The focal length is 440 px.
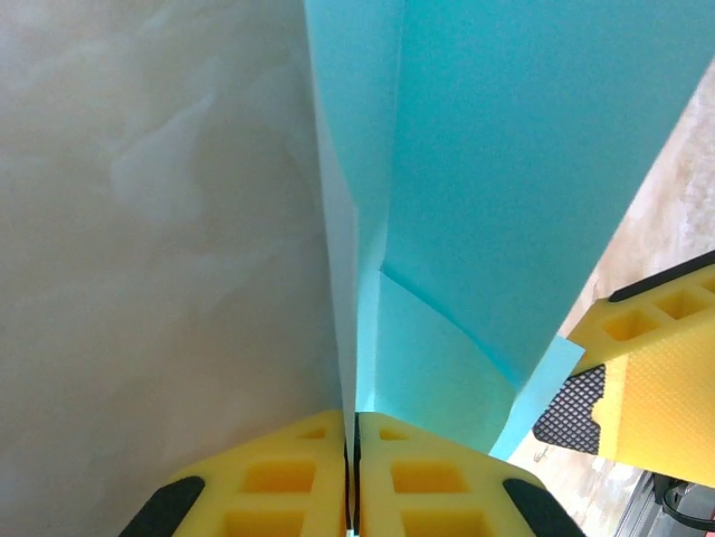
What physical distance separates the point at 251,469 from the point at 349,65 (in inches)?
2.85

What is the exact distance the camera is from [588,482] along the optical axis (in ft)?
0.713

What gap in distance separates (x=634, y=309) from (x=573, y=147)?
5.7 cm

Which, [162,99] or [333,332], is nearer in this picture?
[162,99]

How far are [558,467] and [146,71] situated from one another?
0.208m

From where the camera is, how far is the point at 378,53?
0.275 feet

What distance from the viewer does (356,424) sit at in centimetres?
8.3

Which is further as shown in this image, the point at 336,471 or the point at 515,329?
the point at 515,329

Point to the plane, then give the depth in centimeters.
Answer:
(492,190), 7.9 centimeters

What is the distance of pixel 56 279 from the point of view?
0.062 meters

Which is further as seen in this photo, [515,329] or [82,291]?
[515,329]

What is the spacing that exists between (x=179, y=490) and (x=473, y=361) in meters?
0.061

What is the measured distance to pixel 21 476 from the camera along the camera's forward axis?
63 millimetres

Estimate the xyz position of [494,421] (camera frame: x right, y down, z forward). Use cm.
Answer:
(3.1, 3.2, 9.4)

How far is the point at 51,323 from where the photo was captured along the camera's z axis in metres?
0.062

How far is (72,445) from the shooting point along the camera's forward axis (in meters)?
0.067

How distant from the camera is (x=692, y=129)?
0.728 ft

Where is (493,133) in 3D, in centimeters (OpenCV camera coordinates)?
(2.5, -2.4, 7.6)
